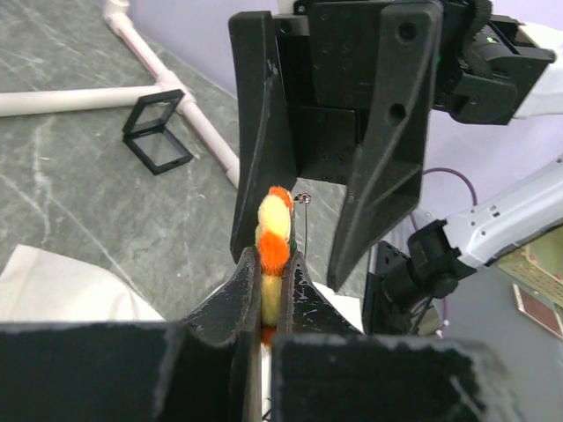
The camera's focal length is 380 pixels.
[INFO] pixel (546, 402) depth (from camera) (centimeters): 64.2
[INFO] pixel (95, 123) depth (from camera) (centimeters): 51.0
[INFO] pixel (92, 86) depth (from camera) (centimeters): 54.7
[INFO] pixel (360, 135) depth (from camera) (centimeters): 20.7
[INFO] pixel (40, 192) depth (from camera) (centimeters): 41.5
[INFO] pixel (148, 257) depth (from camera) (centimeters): 43.3
